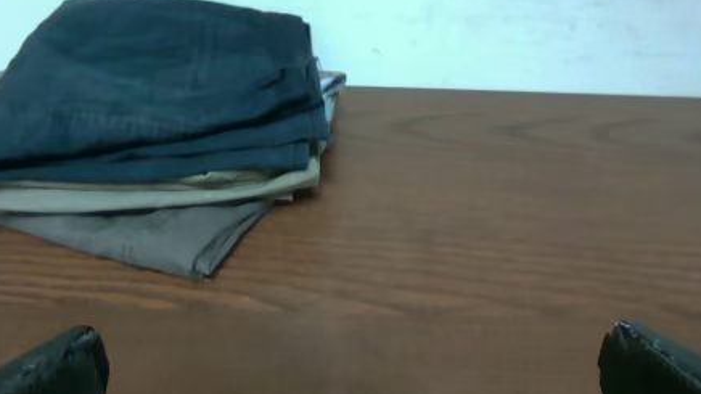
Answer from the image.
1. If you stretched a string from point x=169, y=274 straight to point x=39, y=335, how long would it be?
approximately 78 mm
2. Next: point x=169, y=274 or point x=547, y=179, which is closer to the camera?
point x=169, y=274
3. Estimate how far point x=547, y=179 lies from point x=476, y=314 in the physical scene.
approximately 179 mm
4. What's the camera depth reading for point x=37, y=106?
approximately 362 mm
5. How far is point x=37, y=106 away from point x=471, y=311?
approximately 325 mm
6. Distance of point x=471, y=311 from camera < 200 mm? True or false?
false
